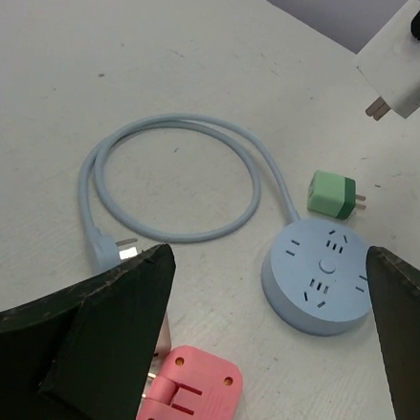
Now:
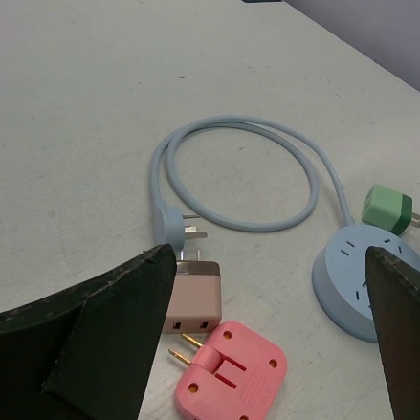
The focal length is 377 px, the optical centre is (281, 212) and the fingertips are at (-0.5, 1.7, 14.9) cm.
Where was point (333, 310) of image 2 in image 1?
[284, 312]
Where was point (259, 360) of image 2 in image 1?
[214, 380]
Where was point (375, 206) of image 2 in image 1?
[319, 194]
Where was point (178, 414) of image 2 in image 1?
out of view
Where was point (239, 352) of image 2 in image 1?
[193, 377]
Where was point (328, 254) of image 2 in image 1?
[274, 256]
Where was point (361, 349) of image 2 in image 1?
[315, 346]
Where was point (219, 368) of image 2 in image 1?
[175, 398]
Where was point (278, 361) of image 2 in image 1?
[234, 377]
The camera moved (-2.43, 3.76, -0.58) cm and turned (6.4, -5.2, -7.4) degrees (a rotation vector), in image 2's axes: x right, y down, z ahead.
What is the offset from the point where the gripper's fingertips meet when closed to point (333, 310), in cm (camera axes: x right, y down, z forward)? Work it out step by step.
Match in image 1: (284, 312)
Lens distortion: small
With the camera's turn undone = (284, 312) rotated by (-6.4, 5.2, 7.4) degrees = (303, 361)
Shift in y = 361 − 310 = 51 px
Pixels from centre = 361 − 212 = 149 px
Depth = (focal length × move down − pixels from centre × move ahead) ÷ shift = (377 × 3.76 − 149 × (-0.58)) ÷ 51 = (1417.52 − (-86.42)) ÷ 51 = 1503.94 ÷ 51 = 29.5 cm
Right of the camera = (x − centre x) × depth ÷ focal length = (333 − 281) × 29.5 ÷ 377 = 4.1 cm
Down from the camera = (y − centre y) × depth ÷ focal length = (310 − 212) × 29.5 ÷ 377 = 7.7 cm
Offset = (right, down, depth) − fingertips = (4.1, 7.7, 29.5) − (-0.5, 1.7, 14.9) = (4.6, 6.0, 14.6) cm
Would closing now pinch that exact spot? no
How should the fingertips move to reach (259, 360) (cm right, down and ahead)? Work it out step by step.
Match in image 1: (214, 380)
Lens distortion: small
With the camera's turn undone = (214, 380) rotated by (-6.4, 5.2, 7.4) degrees = (221, 422)
Shift in y = 422 − 360 = 62 px
Pixels from centre = 422 − 212 = 210 px
Depth = (focal length × move down − pixels from centre × move ahead) ÷ shift = (377 × 3.76 − 210 × (-0.58)) ÷ 62 = (1417.52 − (-121.8)) ÷ 62 = 1539.32 ÷ 62 = 24.8 cm
Right of the camera = (x − centre x) × depth ÷ focal length = (259 − 281) × 24.8 ÷ 377 = -1.4 cm
Down from the camera = (y − centre y) × depth ÷ focal length = (360 − 212) × 24.8 ÷ 377 = 9.7 cm
Offset = (right, down, depth) − fingertips = (-1.4, 9.7, 24.8) − (-0.5, 1.7, 14.9) = (-0.9, 8.0, 9.9) cm
Would closing now pinch that exact spot? no
